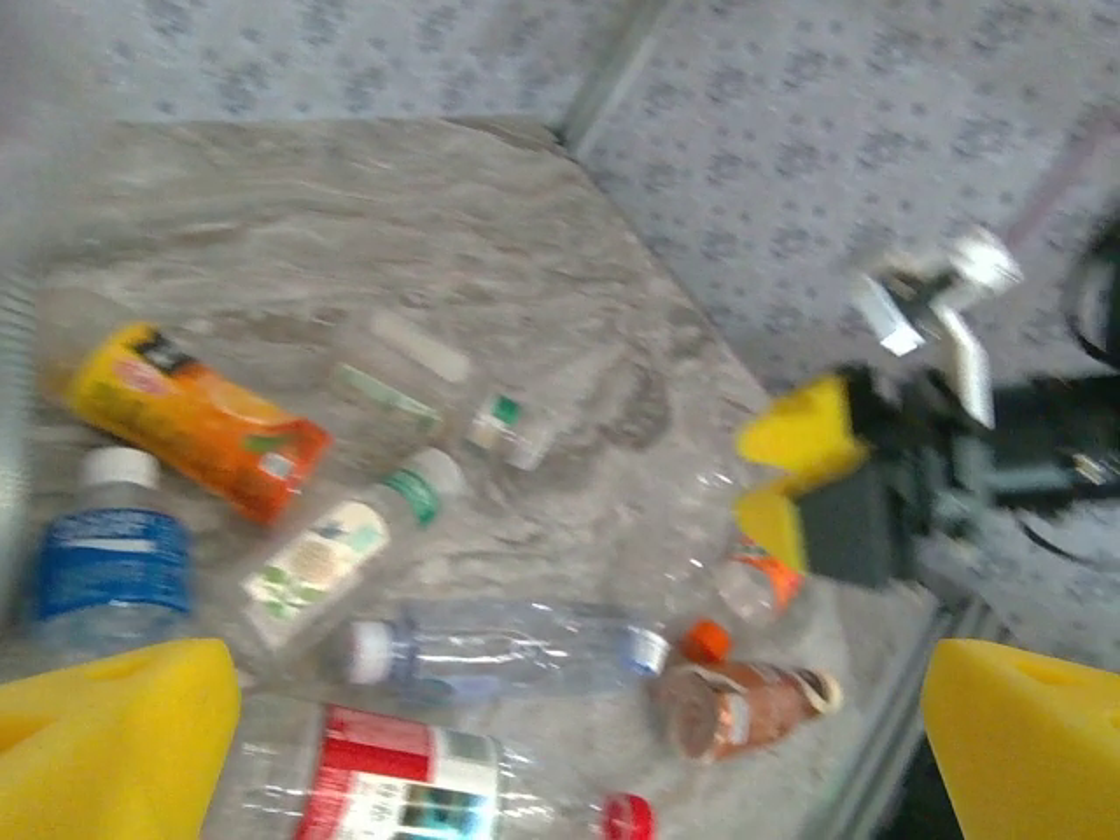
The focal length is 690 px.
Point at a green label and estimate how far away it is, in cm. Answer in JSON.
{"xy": [413, 489], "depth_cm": 41.1}
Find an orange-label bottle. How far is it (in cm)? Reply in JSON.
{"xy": [137, 389], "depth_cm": 35.4}
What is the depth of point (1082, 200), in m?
0.582
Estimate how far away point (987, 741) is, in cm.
8.0
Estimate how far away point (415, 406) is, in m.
0.460
